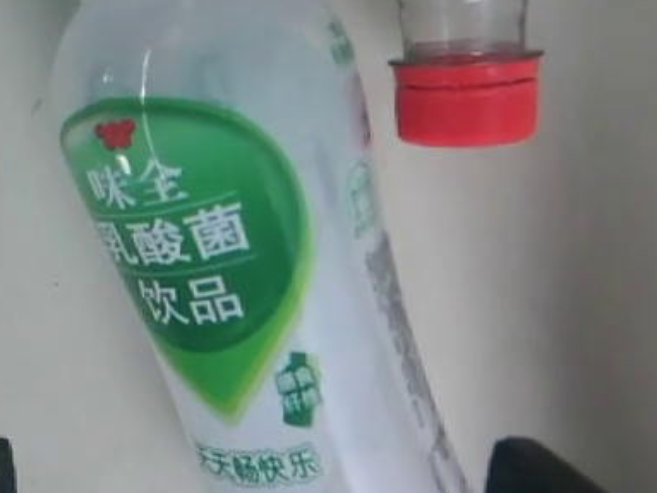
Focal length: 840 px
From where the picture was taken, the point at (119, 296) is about twenty-one centimetres away.
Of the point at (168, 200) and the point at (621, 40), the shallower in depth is the point at (168, 200).
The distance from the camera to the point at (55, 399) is twenty-two centimetres.
